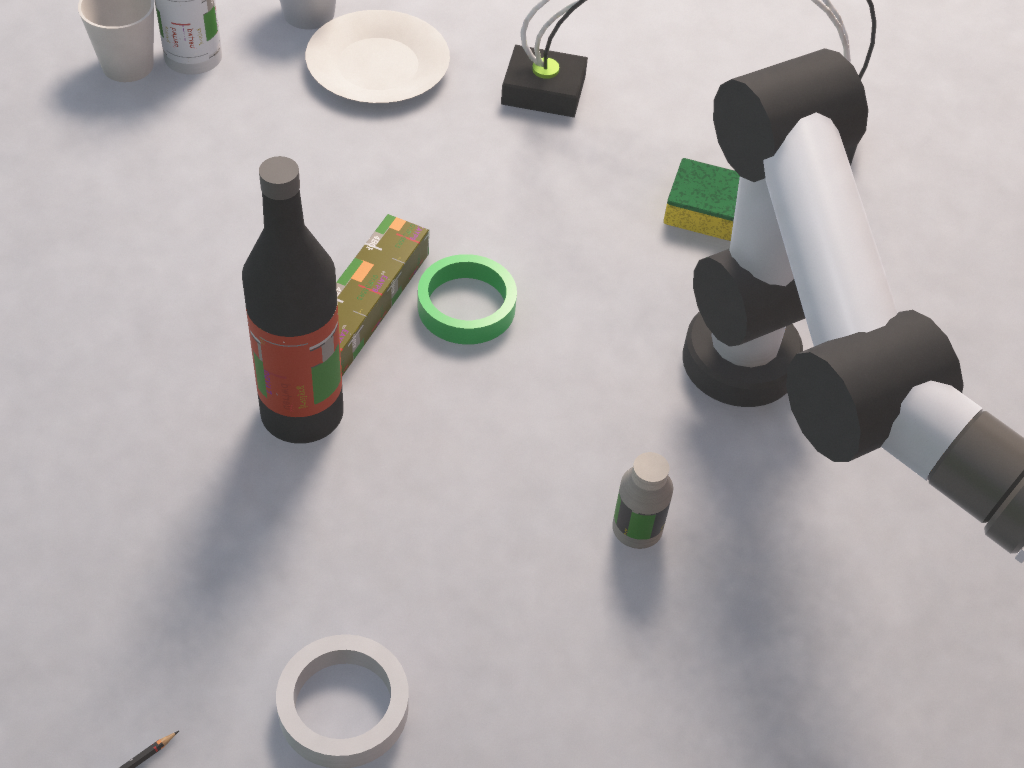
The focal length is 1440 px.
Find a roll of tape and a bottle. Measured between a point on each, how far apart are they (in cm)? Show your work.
Roll of tape: at (327, 657), depth ≈ 115.6 cm
Bottle: at (643, 502), depth ≈ 120.2 cm
Difference across the image ≈ 28.4 cm
Depth difference = 120.2 - 115.6 = 4.6 cm
Total distance = √(difference across the image² + depth difference²) = √(28.4² + 4.6²) = 28.8 cm
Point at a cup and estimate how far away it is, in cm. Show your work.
Pixel: (121, 43)
Edge pixels: (90, 41), (153, 41)
Apparent size = 153 - 90 = 63 px
True size ≈ 6.5 cm
Distance = focal length × true size / apparent size = 1440 × 6.5 / 63 = 148.6 cm
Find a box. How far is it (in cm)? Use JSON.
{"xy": [377, 281], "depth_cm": 137.9}
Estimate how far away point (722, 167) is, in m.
1.558
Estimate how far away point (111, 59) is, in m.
1.558
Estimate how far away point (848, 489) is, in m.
1.305
